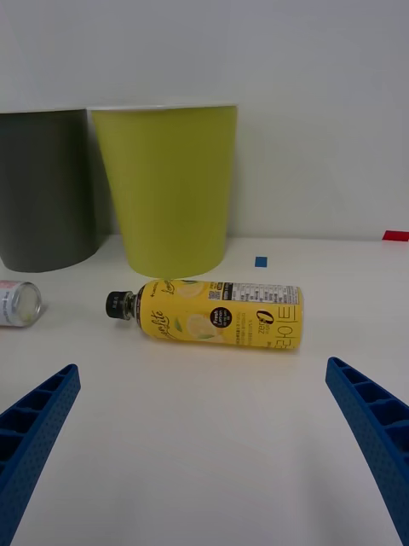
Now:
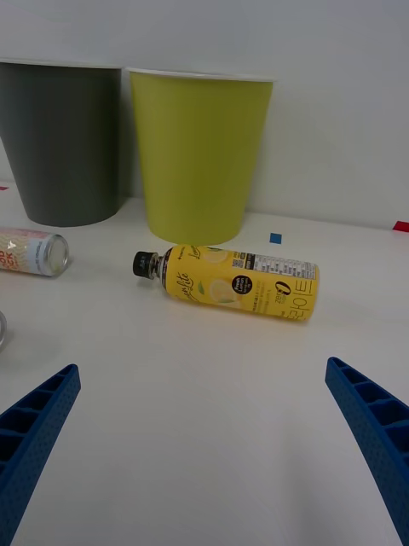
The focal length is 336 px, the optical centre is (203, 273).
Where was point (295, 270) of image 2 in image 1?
[276, 295]
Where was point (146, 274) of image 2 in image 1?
[121, 315]
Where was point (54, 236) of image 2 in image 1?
[23, 284]
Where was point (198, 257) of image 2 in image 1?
[172, 292]
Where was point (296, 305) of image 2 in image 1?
[281, 334]
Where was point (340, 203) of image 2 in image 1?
[324, 219]
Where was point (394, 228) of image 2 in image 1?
[384, 238]
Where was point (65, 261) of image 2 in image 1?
[38, 309]
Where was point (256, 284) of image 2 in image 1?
[235, 315]
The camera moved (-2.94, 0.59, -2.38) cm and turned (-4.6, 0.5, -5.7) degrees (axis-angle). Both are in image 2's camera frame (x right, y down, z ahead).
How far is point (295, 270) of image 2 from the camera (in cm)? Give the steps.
In image 1: (276, 295)
Lens distortion: small
With the camera's turn undone = (276, 295) rotated by (4.6, -0.5, 5.7) degrees = (272, 275)
Disparity in x = 272 - 295 = -23 px
Pixels from centre = 272 - 203 = 69 px
Depth = (focal length · move right - pixels from centre · move ahead) / disparity = (336 · (-2.94) - 69 · (-2.38)) / (-23) = (-987.84 - (-164.22)) / (-23) = -823.62 / (-23) = 35.8 cm
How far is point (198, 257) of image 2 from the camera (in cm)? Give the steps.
In image 1: (172, 292)
Lens distortion: small
With the camera's turn undone = (172, 292) rotated by (4.6, -0.5, 5.7) degrees = (169, 262)
Disparity in x = 169 - 198 = -29 px
Pixels from centre = 169 - 203 = -34 px
Depth = (focal length · move right - pixels from centre · move ahead) / disparity = (336 · (-2.94) - (-34) · (-2.38)) / (-29) = (-987.84 - 80.92) / (-29) = -1068.76 / (-29) = 36.9 cm
